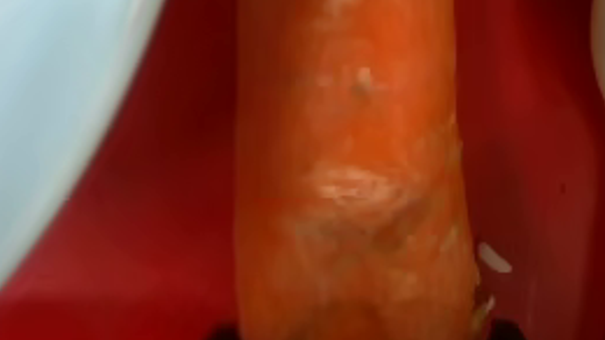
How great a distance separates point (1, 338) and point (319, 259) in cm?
5.1

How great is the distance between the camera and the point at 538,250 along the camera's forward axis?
105mm

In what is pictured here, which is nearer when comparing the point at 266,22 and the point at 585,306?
the point at 266,22

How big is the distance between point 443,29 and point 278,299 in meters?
0.031

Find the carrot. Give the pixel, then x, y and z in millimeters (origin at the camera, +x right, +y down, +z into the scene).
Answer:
(340, 26), at (4, -13, 69)

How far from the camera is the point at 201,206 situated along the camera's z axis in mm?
98

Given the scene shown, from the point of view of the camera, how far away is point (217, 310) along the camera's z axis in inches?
4.11

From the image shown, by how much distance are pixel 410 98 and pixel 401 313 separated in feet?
0.069

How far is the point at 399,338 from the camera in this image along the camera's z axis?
75mm

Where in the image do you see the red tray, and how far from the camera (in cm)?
(541, 26), 9.3 cm

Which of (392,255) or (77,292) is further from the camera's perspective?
(77,292)

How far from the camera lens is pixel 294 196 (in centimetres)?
7.4

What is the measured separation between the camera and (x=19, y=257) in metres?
0.098

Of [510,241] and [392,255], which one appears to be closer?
[392,255]

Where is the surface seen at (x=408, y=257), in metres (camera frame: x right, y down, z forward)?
(0.010, 0.008, 0.074)

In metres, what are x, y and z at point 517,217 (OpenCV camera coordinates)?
(0.030, 0.007, 0.103)

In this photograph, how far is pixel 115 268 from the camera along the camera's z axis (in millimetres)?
101

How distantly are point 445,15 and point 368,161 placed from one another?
1.6 cm

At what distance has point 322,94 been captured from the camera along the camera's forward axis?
0.231 feet
